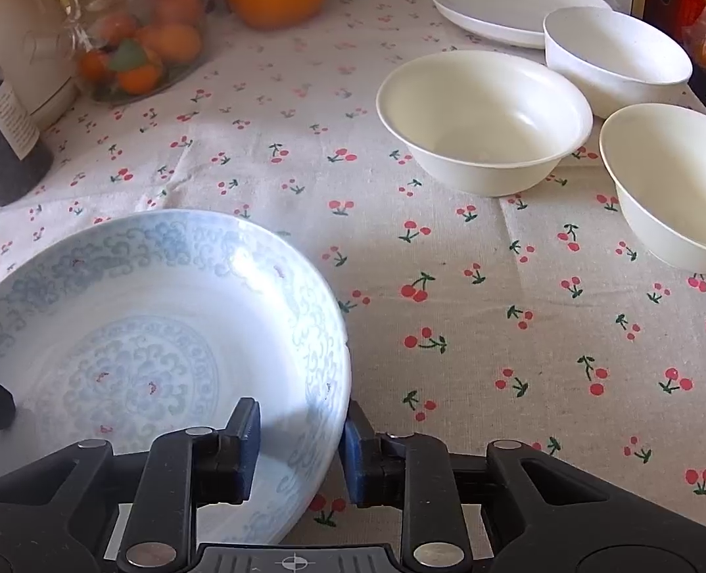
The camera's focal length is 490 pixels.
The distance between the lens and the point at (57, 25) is 34.0 cm.
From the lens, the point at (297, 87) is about 35.4 cm away.
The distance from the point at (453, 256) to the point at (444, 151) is 7.9 cm.
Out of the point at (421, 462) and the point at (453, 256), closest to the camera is the point at (421, 462).
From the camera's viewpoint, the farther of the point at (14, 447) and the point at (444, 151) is the point at (444, 151).
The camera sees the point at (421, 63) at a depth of 27.4 cm.
